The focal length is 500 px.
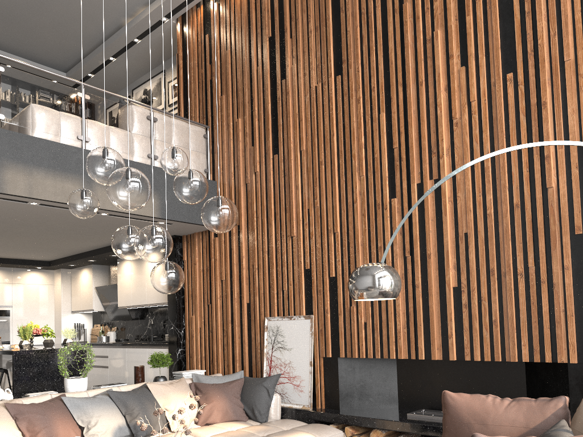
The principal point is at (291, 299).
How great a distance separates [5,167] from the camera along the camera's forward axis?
458cm

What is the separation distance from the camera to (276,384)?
5234 mm

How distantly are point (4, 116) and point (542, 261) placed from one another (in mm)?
4911

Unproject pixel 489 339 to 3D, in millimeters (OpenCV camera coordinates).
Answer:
(1641, 334, 4122)

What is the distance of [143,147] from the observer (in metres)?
5.77

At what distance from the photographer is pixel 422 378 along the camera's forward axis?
5.00 m

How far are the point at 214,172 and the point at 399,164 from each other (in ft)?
9.09

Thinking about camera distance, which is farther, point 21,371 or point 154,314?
point 154,314

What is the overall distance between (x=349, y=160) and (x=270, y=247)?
4.53 feet

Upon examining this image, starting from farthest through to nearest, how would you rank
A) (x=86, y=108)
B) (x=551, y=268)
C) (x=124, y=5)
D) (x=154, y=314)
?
(x=86, y=108), (x=154, y=314), (x=124, y=5), (x=551, y=268)

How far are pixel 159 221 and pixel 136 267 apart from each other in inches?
83.9

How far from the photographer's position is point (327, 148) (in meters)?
5.26

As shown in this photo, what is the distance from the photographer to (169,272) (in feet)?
11.3

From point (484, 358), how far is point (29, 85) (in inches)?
195

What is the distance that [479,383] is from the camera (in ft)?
15.2

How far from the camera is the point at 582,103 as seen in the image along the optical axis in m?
3.68

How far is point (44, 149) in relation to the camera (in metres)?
4.86

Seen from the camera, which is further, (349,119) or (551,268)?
(349,119)

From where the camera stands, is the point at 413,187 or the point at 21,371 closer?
the point at 413,187

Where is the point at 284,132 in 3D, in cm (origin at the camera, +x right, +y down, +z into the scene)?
(-8, -190, 569)

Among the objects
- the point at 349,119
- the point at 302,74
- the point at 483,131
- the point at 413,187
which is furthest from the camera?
the point at 302,74

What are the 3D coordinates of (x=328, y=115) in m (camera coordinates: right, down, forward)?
(0.39, -1.95, 5.27)

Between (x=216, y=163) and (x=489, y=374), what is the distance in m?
4.18
